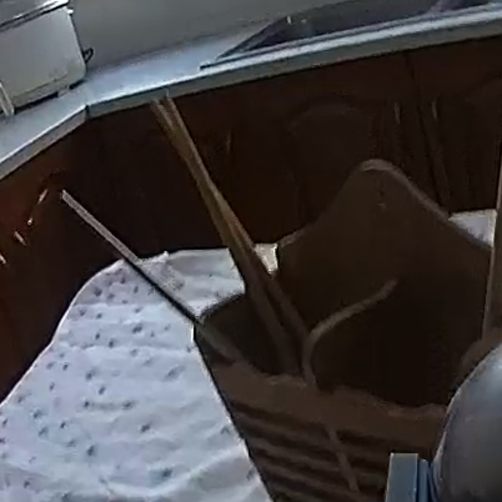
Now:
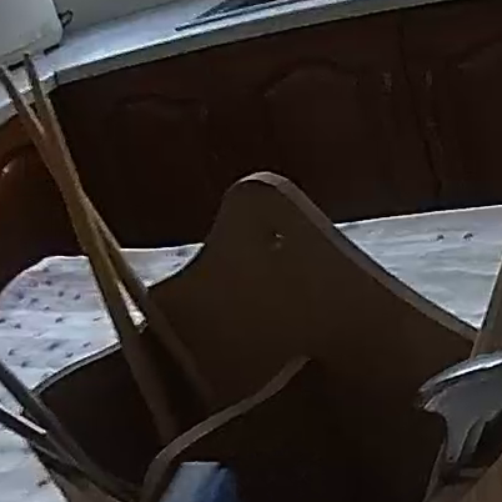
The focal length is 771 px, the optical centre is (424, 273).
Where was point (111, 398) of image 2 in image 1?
[256, 318]
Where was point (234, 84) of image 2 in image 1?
[256, 117]
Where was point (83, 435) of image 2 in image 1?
[235, 338]
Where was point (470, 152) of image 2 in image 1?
[472, 179]
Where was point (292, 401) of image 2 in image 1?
[390, 305]
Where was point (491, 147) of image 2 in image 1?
[491, 174]
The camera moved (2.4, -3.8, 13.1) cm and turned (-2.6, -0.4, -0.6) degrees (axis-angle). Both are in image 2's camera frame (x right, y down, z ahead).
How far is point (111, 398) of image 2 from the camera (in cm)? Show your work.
Same point in image 1: (256, 318)
Lens distortion: too large to triangulate
Estimated depth ≈ 23.7 cm
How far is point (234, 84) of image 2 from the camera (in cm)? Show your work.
Same point in image 1: (256, 117)
Lens distortion: too large to triangulate
Estimated depth ≈ 130.5 cm
